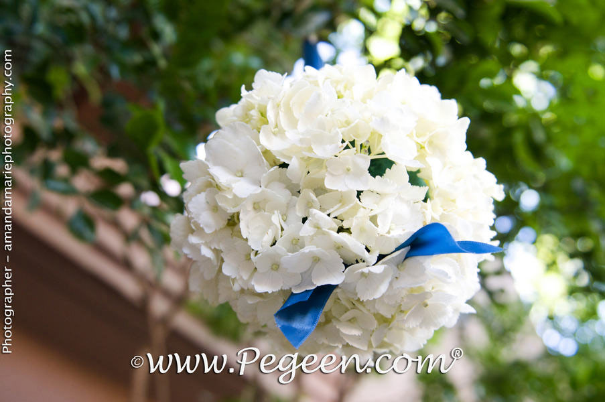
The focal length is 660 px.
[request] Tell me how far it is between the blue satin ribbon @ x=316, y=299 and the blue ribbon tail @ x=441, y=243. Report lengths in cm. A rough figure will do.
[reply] 8 centimeters.
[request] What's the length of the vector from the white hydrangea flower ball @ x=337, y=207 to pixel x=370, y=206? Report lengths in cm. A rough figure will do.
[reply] 2 centimeters.
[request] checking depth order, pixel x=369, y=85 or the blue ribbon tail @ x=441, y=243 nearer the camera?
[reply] The blue ribbon tail @ x=441, y=243.
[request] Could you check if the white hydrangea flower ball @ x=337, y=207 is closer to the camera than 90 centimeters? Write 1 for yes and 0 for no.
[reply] 1
